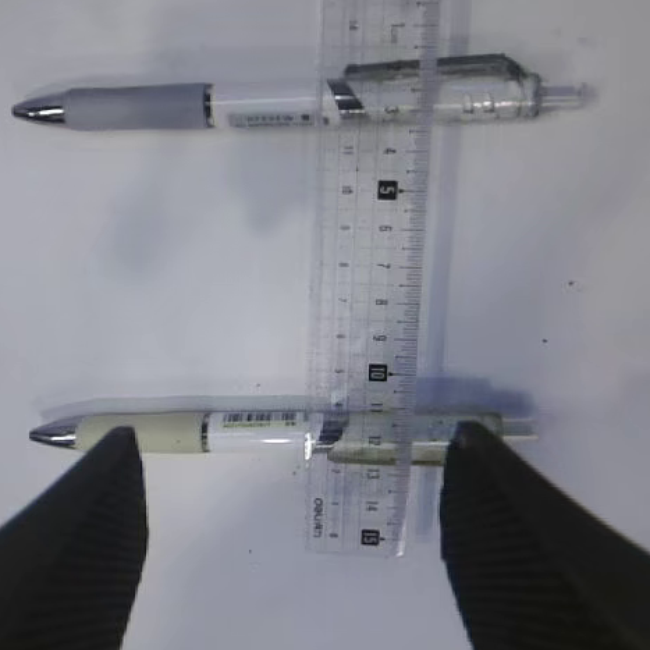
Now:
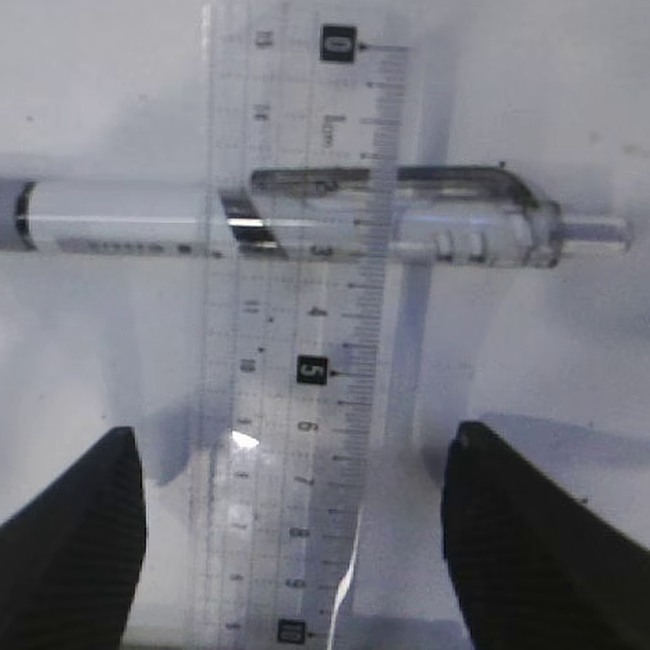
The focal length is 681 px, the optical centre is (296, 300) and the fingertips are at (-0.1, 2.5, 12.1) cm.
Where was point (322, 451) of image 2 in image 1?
[395, 245]
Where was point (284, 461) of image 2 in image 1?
[370, 253]
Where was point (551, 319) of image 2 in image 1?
[536, 154]
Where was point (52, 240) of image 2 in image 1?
[225, 118]
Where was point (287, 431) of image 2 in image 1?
[372, 232]
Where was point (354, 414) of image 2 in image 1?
[414, 218]
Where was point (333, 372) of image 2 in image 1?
[400, 190]
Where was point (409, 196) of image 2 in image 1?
[446, 73]
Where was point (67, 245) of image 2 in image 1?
[233, 120]
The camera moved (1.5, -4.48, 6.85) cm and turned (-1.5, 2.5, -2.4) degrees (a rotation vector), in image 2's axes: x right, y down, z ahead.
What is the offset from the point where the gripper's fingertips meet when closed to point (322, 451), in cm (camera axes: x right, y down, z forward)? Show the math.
In image 1: (395, 245)
Lens distortion: small
Corrected for the turn = (395, 245) rotated by (1.5, -2.5, 2.4) degrees = (368, 231)
Disparity in y = 231 - 451 = -220 px
Pixels from centre = 231 - 300 = -69 px
Depth = (focal length × move down - pixels from centre × move ahead) / disparity = (681 × (-4.48) - (-69) × 6.85) / (-220) = (-3050.88 - (-472.65)) / (-220) = -2578.23 / (-220) = 11.7 cm
Right of the camera = (x - centre x) × depth / focal length = (322 - 296) × 11.7 / 681 = 0.4 cm
Down from the camera = (y - centre y) × depth / focal length = (451 - 300) × 11.7 / 681 = 2.6 cm
Offset = (right, down, depth) - fingertips = (0.4, 2.6, 11.7) - (-0.1, 2.5, 12.1) = (0.5, 0.1, -0.4) cm
Between the fingers? yes
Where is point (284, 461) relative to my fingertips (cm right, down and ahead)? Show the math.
In image 1: (370, 253)
Lens distortion: small
Corrected for the turn = (370, 253) rotated by (1.5, -2.5, 2.4) degrees = (342, 238)
Disparity in y = 238 - 461 = -223 px
Pixels from centre = 238 - 300 = -62 px
Depth = (focal length × move down - pixels from centre × move ahead) / disparity = (681 × (-4.48) - (-62) × 6.85) / (-223) = (-3050.88 - (-424.7)) / (-223) = -2626.18 / (-223) = 11.8 cm
Right of the camera = (x - centre x) × depth / focal length = (284 - 296) × 11.8 / 681 = -0.2 cm
Down from the camera = (y - centre y) × depth / focal length = (461 - 300) × 11.8 / 681 = 2.8 cm
Offset = (right, down, depth) - fingertips = (-0.2, 2.8, 11.8) - (-0.1, 2.5, 12.1) = (-0.1, 0.3, -0.3) cm
Between the fingers? yes
